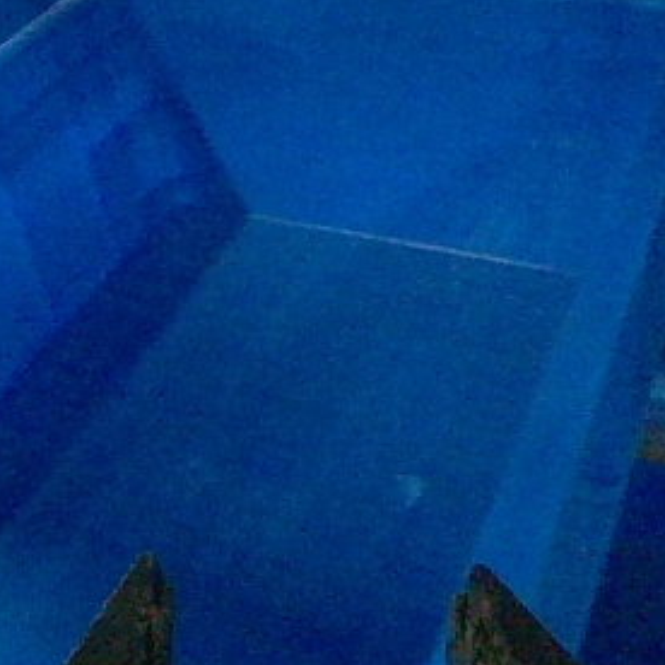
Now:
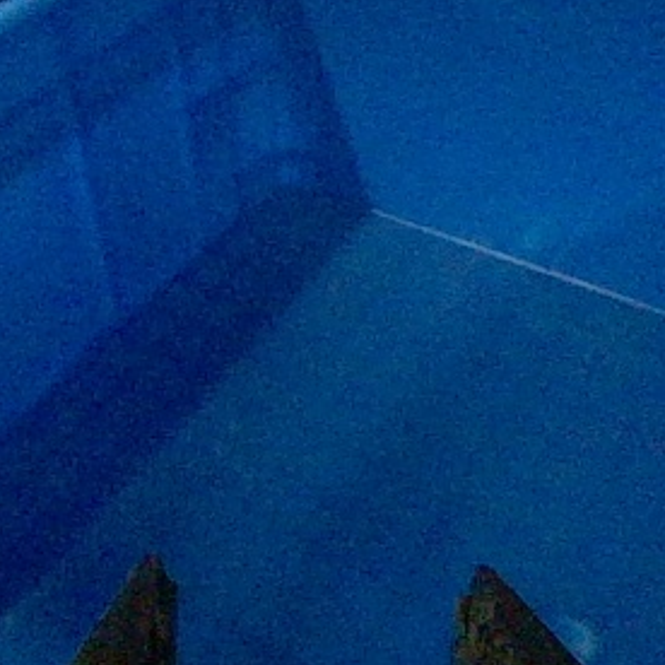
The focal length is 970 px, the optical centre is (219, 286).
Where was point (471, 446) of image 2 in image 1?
[332, 372]
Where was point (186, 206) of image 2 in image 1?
[99, 229]
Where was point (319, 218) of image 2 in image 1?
[208, 225]
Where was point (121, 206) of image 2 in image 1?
[45, 234]
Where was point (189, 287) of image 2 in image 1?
[111, 293]
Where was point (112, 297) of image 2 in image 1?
[49, 306]
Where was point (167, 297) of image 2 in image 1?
[95, 303]
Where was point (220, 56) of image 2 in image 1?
[106, 111]
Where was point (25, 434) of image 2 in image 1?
out of view
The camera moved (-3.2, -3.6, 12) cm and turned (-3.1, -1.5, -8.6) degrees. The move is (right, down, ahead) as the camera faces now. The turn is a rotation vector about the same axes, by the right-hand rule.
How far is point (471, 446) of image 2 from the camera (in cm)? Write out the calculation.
In image 1: (332, 372)
Lens distortion: small
Without the rotation = (332, 372) rotated by (3.1, 1.5, 8.6) degrees = (347, 337)
Disparity in x = 347 - 471 = -124 px
Pixels from centre = 347 - 219 = 128 px
Depth = (focal length × move right - pixels from centre × move ahead) / disparity = (970 × (-3.2) - 128 × 12) / (-124) = (-3104 - 1536) / (-124) = -4640 / (-124) = 37.4 cm
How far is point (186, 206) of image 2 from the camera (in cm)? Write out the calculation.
In image 1: (99, 229)
Lens distortion: small
Without the rotation = (99, 229) rotated by (3.1, 1.5, 8.6) degrees = (138, 161)
Disparity in x = 138 - 186 = -48 px
Pixels from centre = 138 - 219 = -81 px
Depth = (focal length × move right - pixels from centre × move ahead) / disparity = (970 × (-3.2) - (-81) × 12) / (-48) = (-3104 - (-972)) / (-48) = -2132 / (-48) = 44.4 cm
